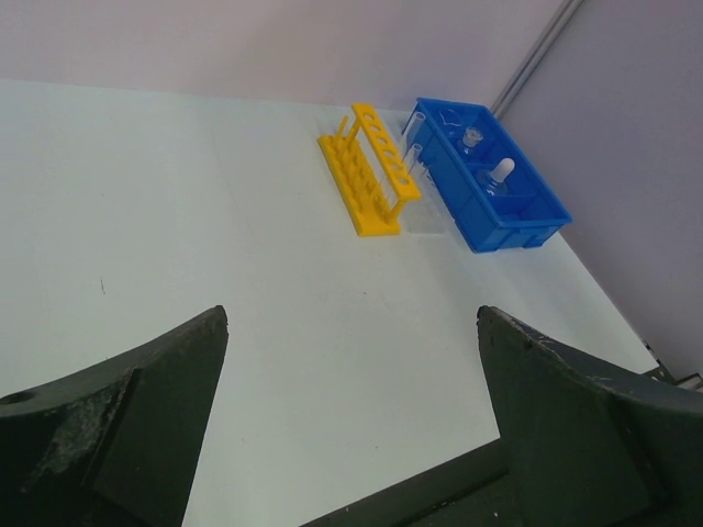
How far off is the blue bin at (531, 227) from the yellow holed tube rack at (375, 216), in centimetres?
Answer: 28.9
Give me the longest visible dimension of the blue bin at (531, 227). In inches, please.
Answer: 14.6
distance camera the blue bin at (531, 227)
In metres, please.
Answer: 0.769
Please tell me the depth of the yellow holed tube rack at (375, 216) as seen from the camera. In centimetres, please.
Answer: 71.4
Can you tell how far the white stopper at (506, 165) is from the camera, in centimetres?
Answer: 80.0
